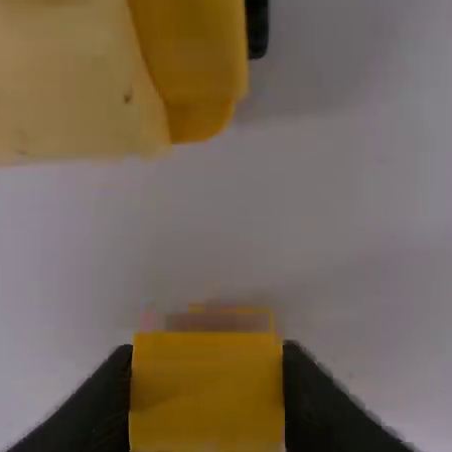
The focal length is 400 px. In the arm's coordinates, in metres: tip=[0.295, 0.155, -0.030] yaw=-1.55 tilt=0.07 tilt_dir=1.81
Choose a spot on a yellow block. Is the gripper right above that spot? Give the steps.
Yellow block: at (206, 407)
Where the gripper would land: (208, 365)
Gap right in the picture ≈ 0.001 m
Gap up in the picture ≈ 0.005 m (measured in the arm's xy plane; from this camera angle, the point appears below the landing spot)
Picture right, in the arm's axes = (cos(yaw), sin(yaw)) = (cos(-1.55), sin(-1.55)) = (0.021, -1.000)
Picture up, in the arm's axes = (-sin(yaw), cos(yaw)) = (1.000, 0.021)
Move = gap right × picture right + gap up × picture up = 0.001 × (0.021, -1.000) + 0.005 × (1.000, 0.021) = (0.005, -0.001) m
Goal = tip + move = (0.295, 0.155) + (0.005, -0.001) = (0.300, 0.154) m
Length of the move = √(0.005² + (-0.001)²) = 0.005 m
Lined up (within 0.02 m)? 0.005 < 0.02, so yes
